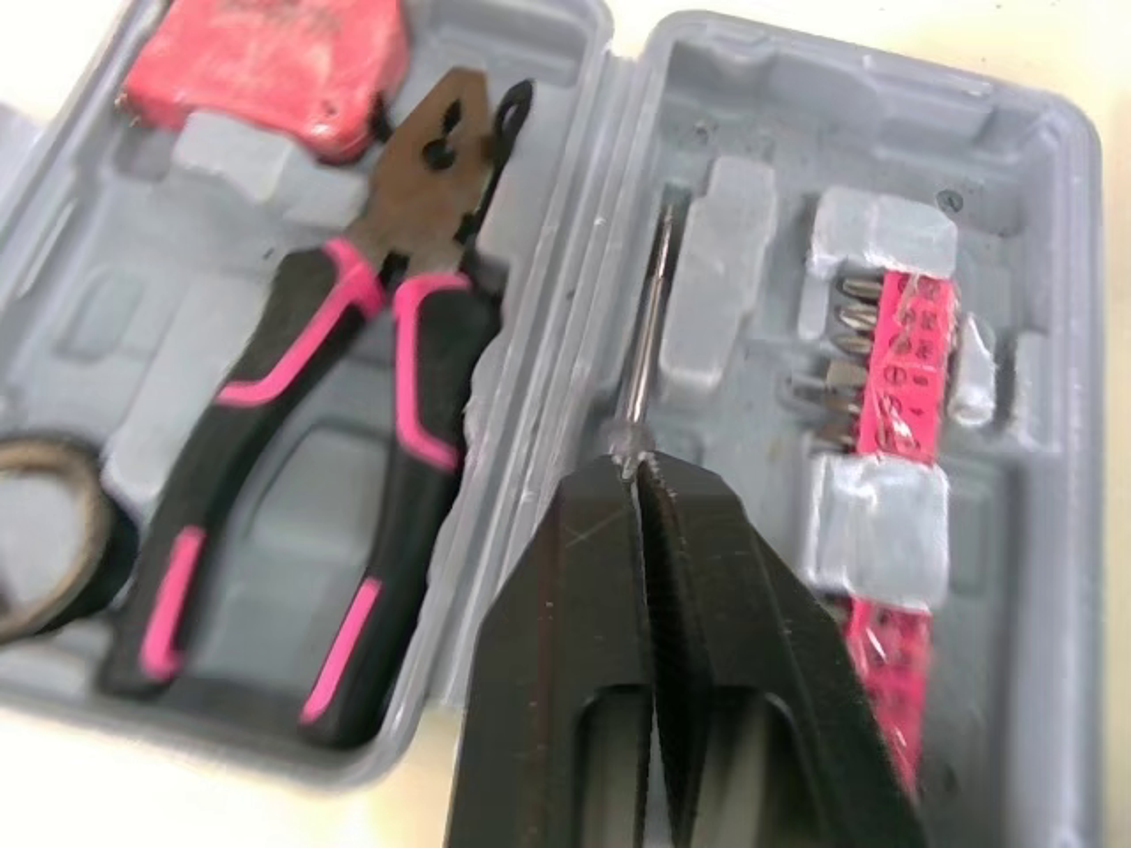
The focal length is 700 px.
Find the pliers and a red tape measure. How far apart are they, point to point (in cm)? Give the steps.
Pliers: at (430, 363), depth ≈ 15.0 cm
Red tape measure: at (265, 60), depth ≈ 16.9 cm
Offset in the image plane ≈ 8.9 cm
Depth offset = 16.9 - 15.0 = 1.9 cm
Distance = √(offset in the image plane² + depth offset²) = √(8.9² + 1.9²) = 9.1 cm
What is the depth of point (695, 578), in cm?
6.7
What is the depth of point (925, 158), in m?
0.185
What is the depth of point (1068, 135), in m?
0.179
